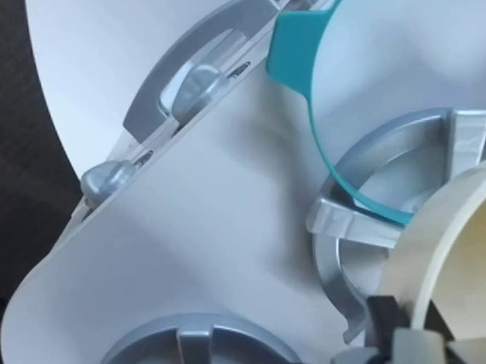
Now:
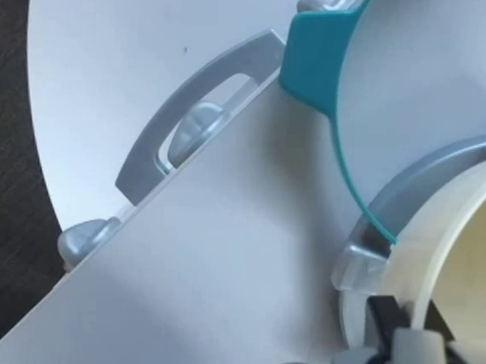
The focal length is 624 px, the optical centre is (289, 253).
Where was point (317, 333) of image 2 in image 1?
[294, 261]
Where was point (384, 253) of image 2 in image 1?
[348, 206]
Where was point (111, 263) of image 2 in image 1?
[127, 204]
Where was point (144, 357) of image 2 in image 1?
[155, 279]
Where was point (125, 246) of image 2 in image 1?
[139, 190]
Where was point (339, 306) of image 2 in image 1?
[312, 245]
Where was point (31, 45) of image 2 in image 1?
out of view
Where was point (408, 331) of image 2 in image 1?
on the gripper
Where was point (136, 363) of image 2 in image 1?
[149, 283]
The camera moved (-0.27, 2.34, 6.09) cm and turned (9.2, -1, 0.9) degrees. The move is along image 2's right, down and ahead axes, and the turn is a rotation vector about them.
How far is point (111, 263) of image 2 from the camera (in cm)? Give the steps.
Same point in image 1: (127, 204)
Lens distortion: small
Corrected for the turn = (127, 204) rotated by (-9.2, 1, -0.9) degrees = (139, 307)
Parallax in y = 307 − 263 = 44 px
Pixels from centre = 307 − 253 = 54 px
Depth = (focal length × move down − pixels from centre × move ahead) ÷ parallax = (624 × 2.34 − 54 × 6.09) ÷ 44 = (1460.16 − 328.86) ÷ 44 = 1131.3 ÷ 44 = 25.7 cm
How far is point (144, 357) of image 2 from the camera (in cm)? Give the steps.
Same point in image 1: (155, 279)
Lens distortion: small
Corrected for the turn = (155, 279) rotated by (-9.2, 1, -0.9) degrees = (165, 383)
Parallax in y = 383 − 357 = 26 px
Pixels from centre = 383 − 253 = 130 px
Depth = (focal length × move down − pixels from centre × move ahead) ÷ parallax = (624 × 2.34 − 130 × 6.09) ÷ 26 = (1460.16 − 791.7) ÷ 26 = 668.46 ÷ 26 = 25.7 cm
